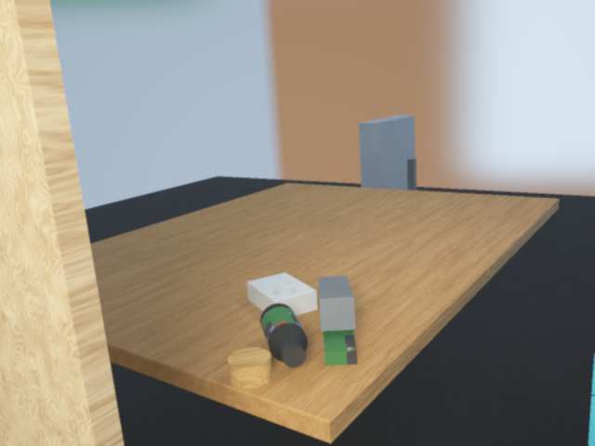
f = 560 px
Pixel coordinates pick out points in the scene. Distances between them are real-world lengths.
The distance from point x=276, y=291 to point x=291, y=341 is 21.6 centimetres.
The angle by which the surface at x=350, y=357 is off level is 90 deg.
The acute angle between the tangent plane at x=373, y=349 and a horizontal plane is 0 deg.
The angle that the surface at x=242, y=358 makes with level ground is 0 deg.
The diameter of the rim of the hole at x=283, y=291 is 3.8 centimetres.
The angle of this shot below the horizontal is 14 deg.
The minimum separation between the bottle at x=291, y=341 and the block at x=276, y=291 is 5.4 centimetres.
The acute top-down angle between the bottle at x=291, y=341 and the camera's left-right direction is 78 deg.
